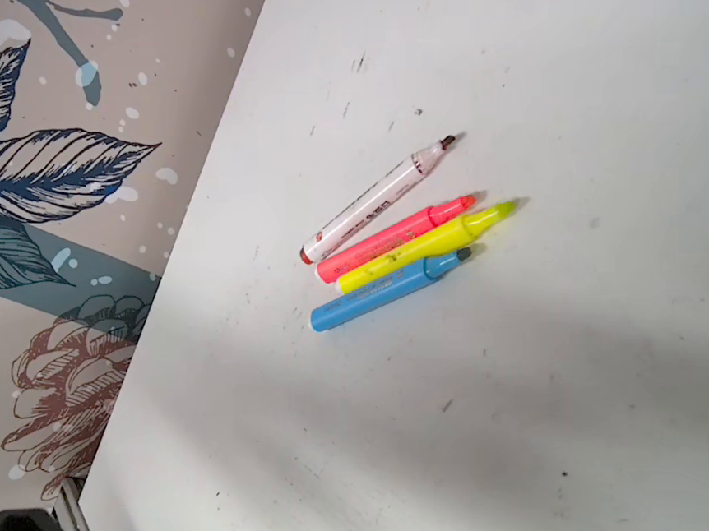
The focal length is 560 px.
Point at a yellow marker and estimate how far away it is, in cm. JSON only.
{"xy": [457, 233], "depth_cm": 30.1}
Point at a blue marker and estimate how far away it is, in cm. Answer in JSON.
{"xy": [419, 274], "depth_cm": 31.4}
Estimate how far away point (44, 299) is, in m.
0.649
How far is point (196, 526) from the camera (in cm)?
44.8
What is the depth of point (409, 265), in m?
0.322
